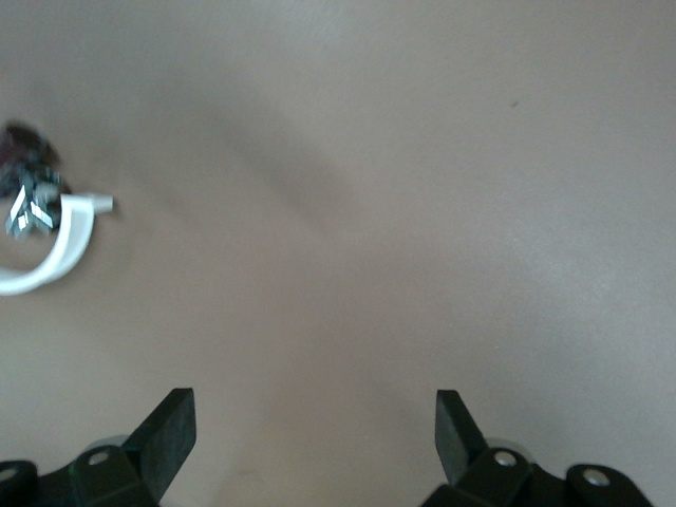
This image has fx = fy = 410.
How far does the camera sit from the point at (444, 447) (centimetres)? 13.9 centimetres.
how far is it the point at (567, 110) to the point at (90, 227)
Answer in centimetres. 35.9 centimetres.
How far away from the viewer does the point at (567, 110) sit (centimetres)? 26.3 centimetres.
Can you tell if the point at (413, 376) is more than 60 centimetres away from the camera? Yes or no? No.
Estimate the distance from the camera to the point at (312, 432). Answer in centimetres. 35.9 centimetres.
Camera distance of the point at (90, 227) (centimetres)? 32.4 centimetres.
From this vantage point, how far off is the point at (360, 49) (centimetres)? 26.9 centimetres.
